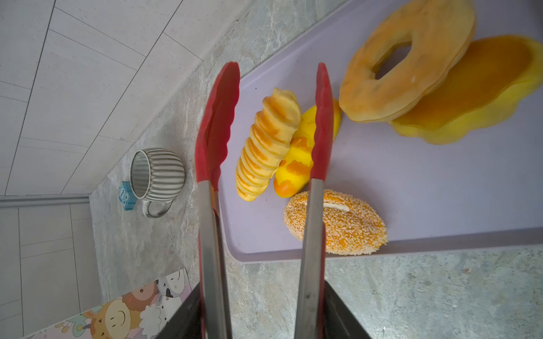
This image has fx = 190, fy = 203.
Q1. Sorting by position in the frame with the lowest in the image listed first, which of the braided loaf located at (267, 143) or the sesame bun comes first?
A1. The sesame bun.

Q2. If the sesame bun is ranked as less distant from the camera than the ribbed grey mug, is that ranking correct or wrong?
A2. Correct.

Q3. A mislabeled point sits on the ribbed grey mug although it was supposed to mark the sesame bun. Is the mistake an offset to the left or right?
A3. Left.

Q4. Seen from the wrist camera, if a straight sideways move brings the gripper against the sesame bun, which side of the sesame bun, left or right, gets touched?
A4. Left.

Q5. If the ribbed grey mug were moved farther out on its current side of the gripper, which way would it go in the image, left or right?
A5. Left.

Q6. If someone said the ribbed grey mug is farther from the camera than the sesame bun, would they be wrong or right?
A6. Right.

